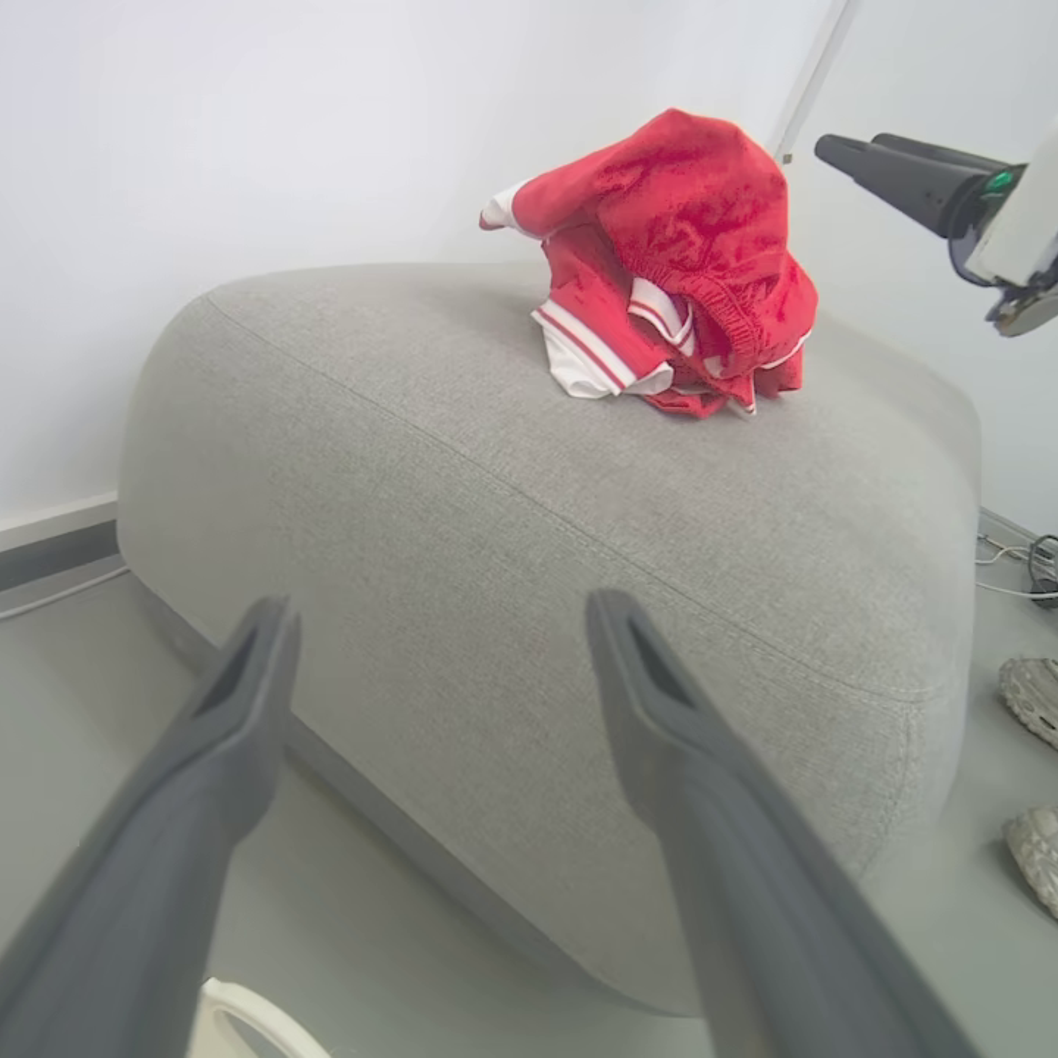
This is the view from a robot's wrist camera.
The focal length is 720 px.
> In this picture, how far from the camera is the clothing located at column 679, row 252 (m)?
Approximately 0.430 meters.
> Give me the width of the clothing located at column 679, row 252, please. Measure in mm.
Looks like 153 millimeters.
